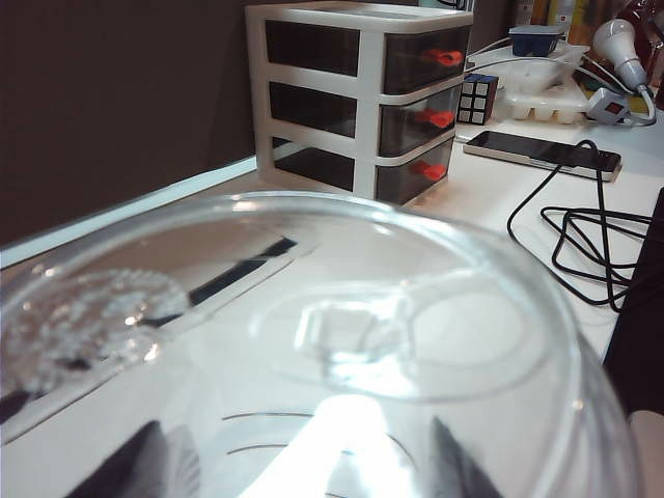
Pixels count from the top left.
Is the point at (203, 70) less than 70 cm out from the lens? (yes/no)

Yes.

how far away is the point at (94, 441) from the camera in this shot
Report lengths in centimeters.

21.5

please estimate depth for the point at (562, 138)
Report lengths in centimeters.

62.3

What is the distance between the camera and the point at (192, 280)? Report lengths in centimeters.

32.6

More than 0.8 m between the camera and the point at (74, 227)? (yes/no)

No.

